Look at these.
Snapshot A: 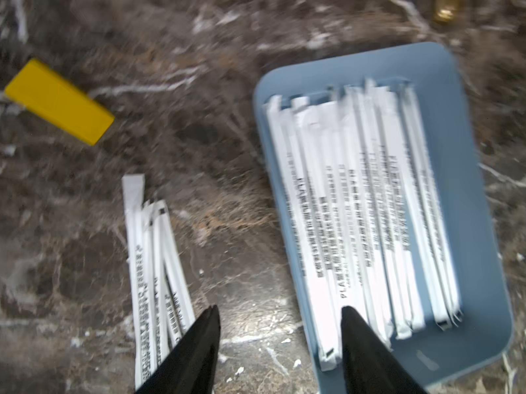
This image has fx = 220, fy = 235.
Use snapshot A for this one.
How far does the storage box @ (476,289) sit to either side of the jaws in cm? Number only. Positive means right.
20.1
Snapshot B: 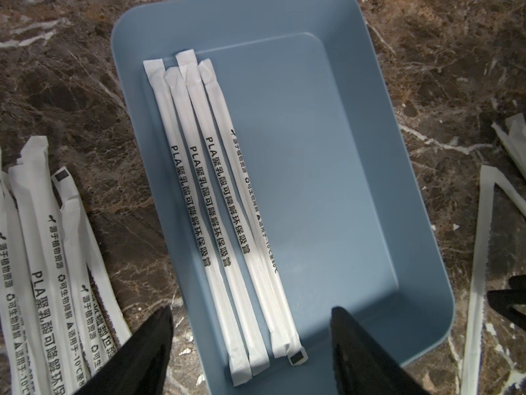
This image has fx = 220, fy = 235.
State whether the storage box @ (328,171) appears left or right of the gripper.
right
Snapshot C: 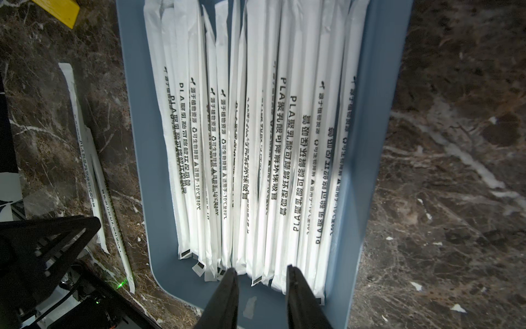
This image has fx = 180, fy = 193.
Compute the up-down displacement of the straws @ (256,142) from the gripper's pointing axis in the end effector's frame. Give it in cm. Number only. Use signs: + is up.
3.7
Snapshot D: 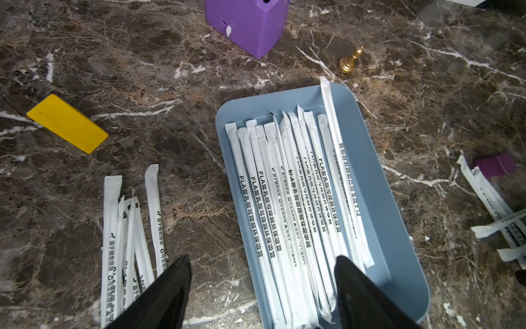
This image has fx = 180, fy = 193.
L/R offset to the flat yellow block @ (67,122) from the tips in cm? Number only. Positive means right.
-20.1
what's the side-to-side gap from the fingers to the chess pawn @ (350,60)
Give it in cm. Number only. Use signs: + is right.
14.6
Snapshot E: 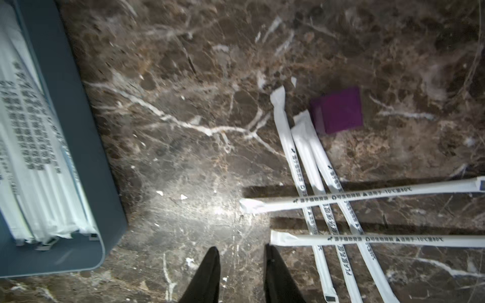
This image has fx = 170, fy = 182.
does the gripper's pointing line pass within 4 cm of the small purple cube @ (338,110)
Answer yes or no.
No.
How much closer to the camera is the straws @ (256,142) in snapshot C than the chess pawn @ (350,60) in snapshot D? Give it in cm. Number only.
13.6
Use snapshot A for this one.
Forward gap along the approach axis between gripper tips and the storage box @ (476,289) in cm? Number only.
9.2
